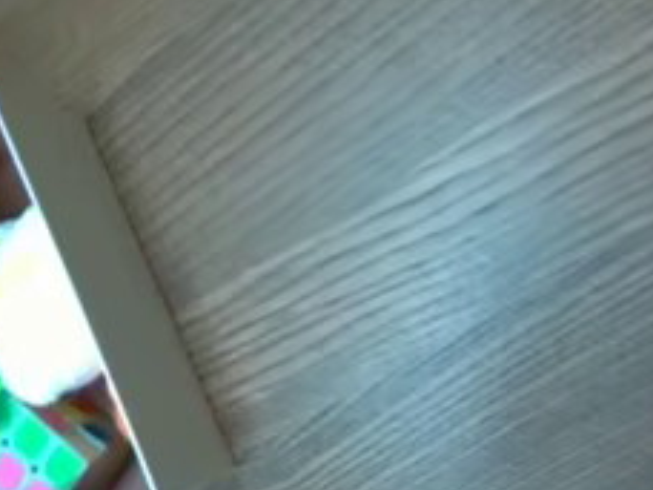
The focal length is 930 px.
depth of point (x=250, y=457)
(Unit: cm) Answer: Approx. 43.4 centimeters
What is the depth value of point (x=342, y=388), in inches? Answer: Approx. 16.8 inches
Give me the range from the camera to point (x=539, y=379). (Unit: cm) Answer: Approx. 40.8 centimeters
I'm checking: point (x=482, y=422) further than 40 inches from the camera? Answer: No
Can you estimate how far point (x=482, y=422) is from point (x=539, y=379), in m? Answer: Approx. 0.031 meters
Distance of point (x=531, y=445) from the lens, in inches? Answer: Approx. 16.0 inches
